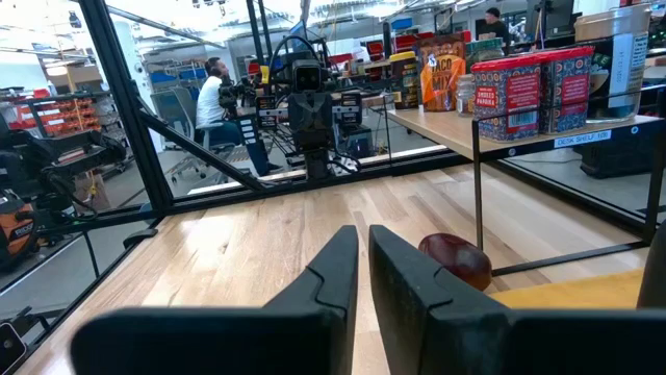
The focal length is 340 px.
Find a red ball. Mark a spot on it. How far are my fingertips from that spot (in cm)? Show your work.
Where the fingertips would meet: pixel (365, 243), depth ≈ 10.9 cm
Red ball: pixel (456, 254), depth ≈ 33.6 cm
Ahead = object depth - fingertip depth = 33.6 - 10.9 = 22.7 cm
Right of the fingertips ≈ 11.3 cm
Down from the fingertips ≈ 5.0 cm
Distance = sqrt(ahead^2 + right^2 + down^2) = sqrt(22.7^2 + 11.3^2 + 5.0^2) = 25.8 cm
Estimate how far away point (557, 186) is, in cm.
50.7
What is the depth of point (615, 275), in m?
0.324
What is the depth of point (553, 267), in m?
0.361
